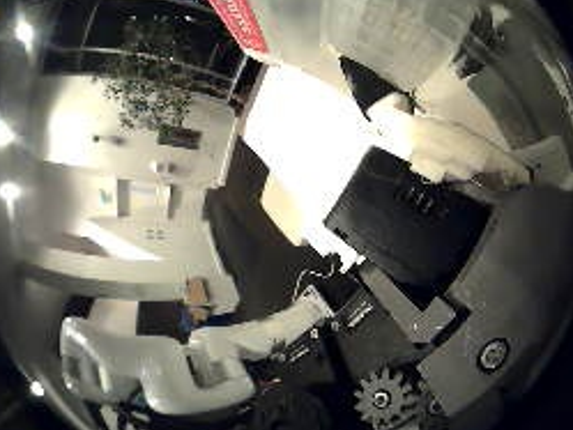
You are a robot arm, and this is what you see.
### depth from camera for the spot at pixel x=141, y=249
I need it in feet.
About 9.5 ft.

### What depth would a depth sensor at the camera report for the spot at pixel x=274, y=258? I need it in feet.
About 6.2 ft.

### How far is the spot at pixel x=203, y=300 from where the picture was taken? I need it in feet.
About 7.4 ft.

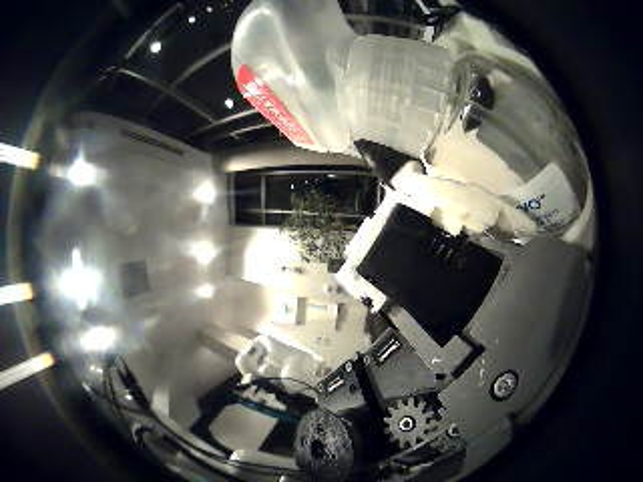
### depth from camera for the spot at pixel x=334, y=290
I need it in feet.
About 11.7 ft.

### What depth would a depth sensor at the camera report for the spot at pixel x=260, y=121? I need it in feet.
About 7.5 ft.

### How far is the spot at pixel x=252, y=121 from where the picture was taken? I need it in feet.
About 7.6 ft.

